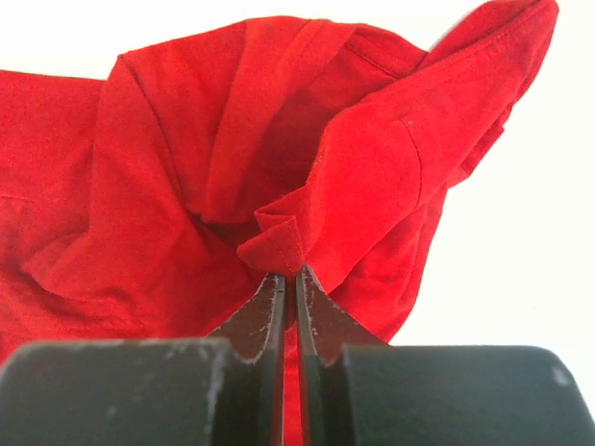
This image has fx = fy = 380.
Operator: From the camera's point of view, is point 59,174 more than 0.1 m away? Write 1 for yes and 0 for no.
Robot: 1
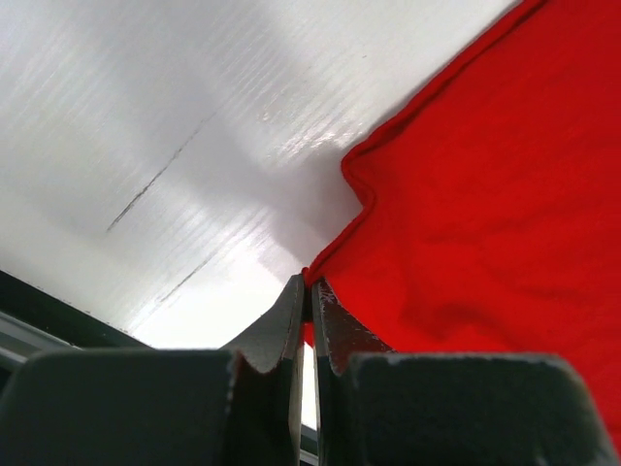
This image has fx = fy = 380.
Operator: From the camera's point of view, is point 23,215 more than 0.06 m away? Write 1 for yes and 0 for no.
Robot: 1
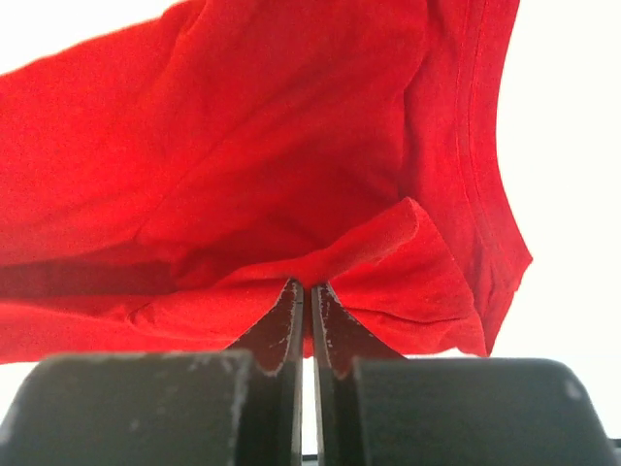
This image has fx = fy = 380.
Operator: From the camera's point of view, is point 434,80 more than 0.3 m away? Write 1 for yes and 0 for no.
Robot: 0
